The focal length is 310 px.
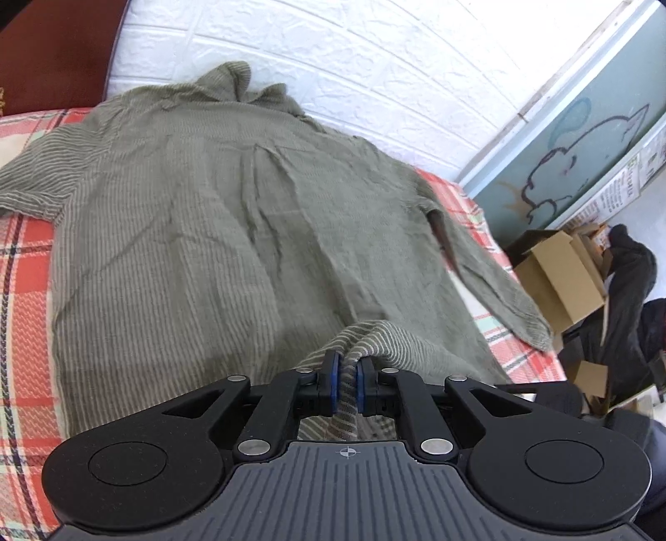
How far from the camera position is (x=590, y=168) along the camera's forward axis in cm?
94.4

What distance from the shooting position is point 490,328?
15.87 inches

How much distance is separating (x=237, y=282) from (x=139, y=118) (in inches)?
9.51

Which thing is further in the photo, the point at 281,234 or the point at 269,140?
the point at 269,140

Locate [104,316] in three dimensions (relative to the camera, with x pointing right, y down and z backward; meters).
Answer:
(-0.154, 0.023, -0.156)

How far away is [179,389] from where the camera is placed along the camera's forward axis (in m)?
0.157

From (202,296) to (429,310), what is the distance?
0.738ft

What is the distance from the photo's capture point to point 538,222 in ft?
4.003

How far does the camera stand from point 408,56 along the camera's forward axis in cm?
40.8

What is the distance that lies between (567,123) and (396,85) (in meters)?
0.599

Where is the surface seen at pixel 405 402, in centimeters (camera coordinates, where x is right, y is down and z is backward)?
(1.7, 3.4, -8.1)

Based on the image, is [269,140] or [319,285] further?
[269,140]

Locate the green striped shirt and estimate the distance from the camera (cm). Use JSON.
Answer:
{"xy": [200, 217], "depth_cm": 23.2}

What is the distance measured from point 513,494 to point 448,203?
1.915 ft

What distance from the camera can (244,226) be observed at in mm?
264

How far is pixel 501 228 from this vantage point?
3.556 feet

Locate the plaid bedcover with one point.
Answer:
(25, 291)

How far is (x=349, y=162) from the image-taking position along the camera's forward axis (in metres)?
0.421

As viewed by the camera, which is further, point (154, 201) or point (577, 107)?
point (577, 107)
